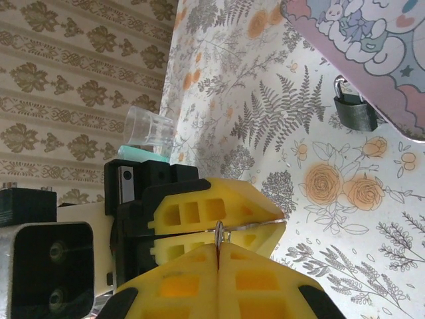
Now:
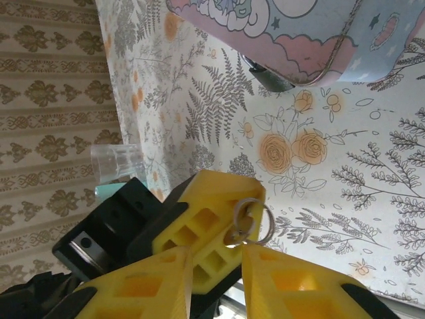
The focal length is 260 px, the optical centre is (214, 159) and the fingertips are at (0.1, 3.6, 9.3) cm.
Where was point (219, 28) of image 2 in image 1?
[334, 52]
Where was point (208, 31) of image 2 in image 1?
[320, 50]
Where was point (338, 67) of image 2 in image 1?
out of view
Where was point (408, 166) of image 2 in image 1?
out of view
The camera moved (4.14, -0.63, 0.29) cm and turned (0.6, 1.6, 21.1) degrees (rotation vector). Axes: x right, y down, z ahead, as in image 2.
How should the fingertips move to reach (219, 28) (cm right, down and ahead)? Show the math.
Match in image 1: (334, 52)
Lens distortion: small
With the camera's turn undone = (334, 52) rotated by (-0.6, -1.6, -21.1) degrees = (280, 22)
Disparity in x = 280 - 219 = 61 px
Pixels from centre = 280 - 214 = 66 px
Depth = (focal length * move right - pixels from centre * move ahead) / disparity = (260 * 4.14 - 66 * 0.29) / 61 = (1076.4 - 19.14) / 61 = 1057.26 / 61 = 17.3 cm
Right of the camera = (x - centre x) * depth / focal length = (219 - 214) * 17.3 / 260 = 0.3 cm
Down from the camera = (y - centre y) * depth / focal length = (28 - 159) * 17.3 / 260 = -8.7 cm
Offset = (right, down, depth) - fingertips = (0.3, -8.7, 17.3) - (0.1, 3.6, 9.3) = (0.2, -12.3, 8.0) cm
Between the fingers? no
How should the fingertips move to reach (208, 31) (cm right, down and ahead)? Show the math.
Match in image 1: (320, 50)
Lens distortion: small
With the camera's turn undone = (320, 50) rotated by (-0.6, -1.6, -21.1) degrees = (266, 25)
Disparity in x = 266 - 208 = 58 px
Pixels from centre = 266 - 214 = 52 px
Depth = (focal length * move right - pixels from centre * move ahead) / disparity = (260 * 4.14 - 52 * 0.29) / 58 = (1076.4 - 15.08) / 58 = 1061.32 / 58 = 18.3 cm
Right of the camera = (x - centre x) * depth / focal length = (208 - 214) * 18.3 / 260 = -0.4 cm
Down from the camera = (y - centre y) * depth / focal length = (31 - 159) * 18.3 / 260 = -9.0 cm
Offset = (right, down, depth) - fingertips = (-0.4, -9.0, 18.3) - (0.1, 3.6, 9.3) = (-0.5, -12.6, 9.0) cm
Between the fingers? no
